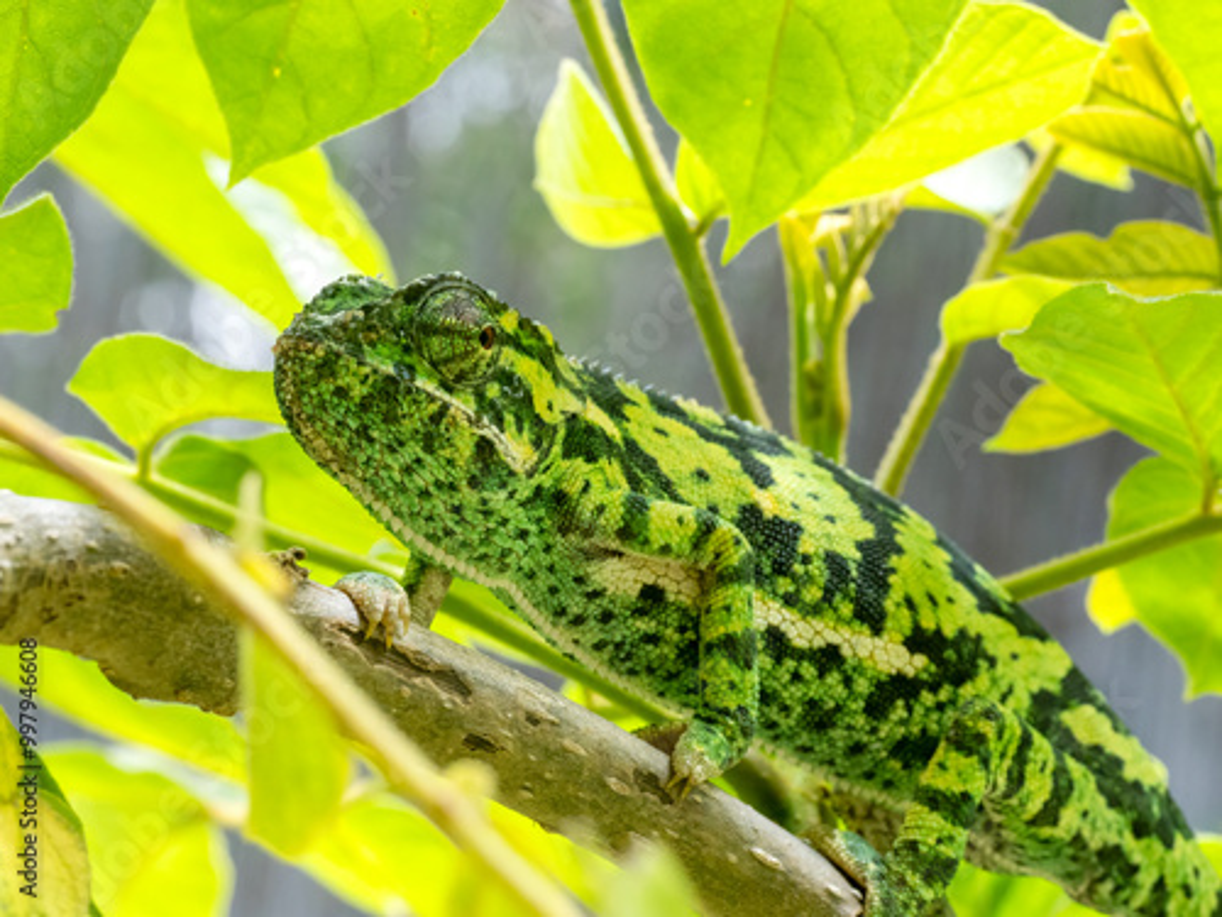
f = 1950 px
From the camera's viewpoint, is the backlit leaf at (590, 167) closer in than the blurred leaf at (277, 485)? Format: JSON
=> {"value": false}
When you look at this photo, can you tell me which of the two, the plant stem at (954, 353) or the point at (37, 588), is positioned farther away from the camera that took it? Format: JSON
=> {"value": "plant stem at (954, 353)"}
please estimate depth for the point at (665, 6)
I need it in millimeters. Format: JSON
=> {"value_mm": 161}
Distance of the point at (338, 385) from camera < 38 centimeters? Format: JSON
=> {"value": true}
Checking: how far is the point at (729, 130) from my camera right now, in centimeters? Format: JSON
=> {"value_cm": 16.1}
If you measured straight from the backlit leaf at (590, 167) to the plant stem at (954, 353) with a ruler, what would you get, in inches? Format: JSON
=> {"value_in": 2.2}
